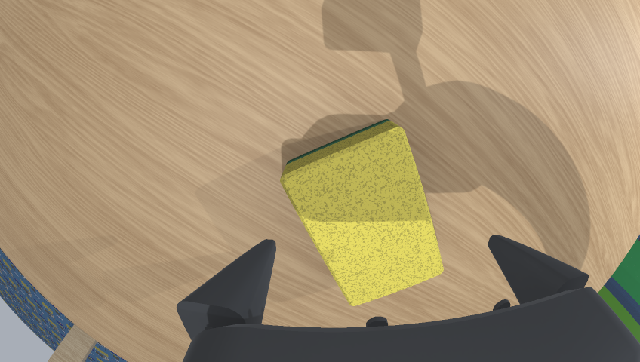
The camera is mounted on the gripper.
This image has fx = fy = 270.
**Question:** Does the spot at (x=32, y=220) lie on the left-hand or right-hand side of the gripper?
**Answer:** Going by the photo, left.

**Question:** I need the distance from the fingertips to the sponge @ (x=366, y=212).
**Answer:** About 3.4 cm straight-line.

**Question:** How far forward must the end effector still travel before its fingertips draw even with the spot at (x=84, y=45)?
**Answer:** Roughly 5.9 cm ahead of the tips.

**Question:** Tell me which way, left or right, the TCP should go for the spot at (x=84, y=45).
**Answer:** Pretty sure it's left.

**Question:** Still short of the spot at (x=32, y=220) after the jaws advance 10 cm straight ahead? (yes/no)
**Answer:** No

